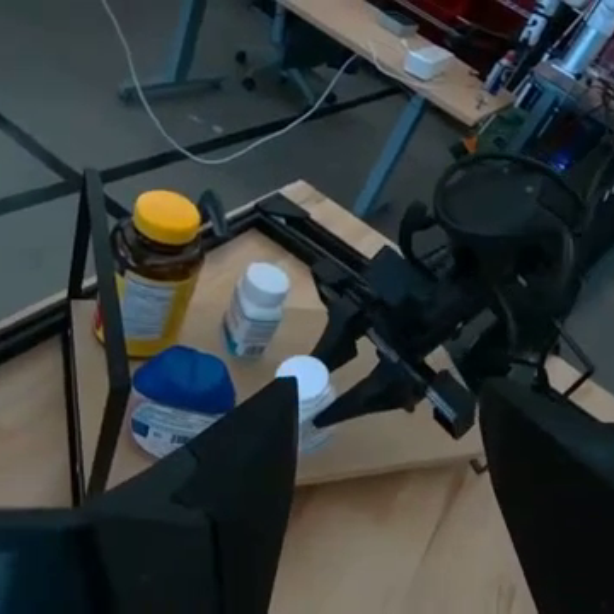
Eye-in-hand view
**Question:** If the camera panned right, would the yellow cap seen at (166, 214)'s distance from the centre of the view grow?
**Answer:** yes

**Question:** Which way should the gripper move sideways to bump into the yellow cap seen at (166, 214), left or right, from the camera's view?
**Answer:** left

**Question:** If a horizontal line swept down the image from its top edge, which would it touch first, the small white bottle seen at (253, 316) or the yellow cap seen at (166, 214)?
**Answer:** the yellow cap

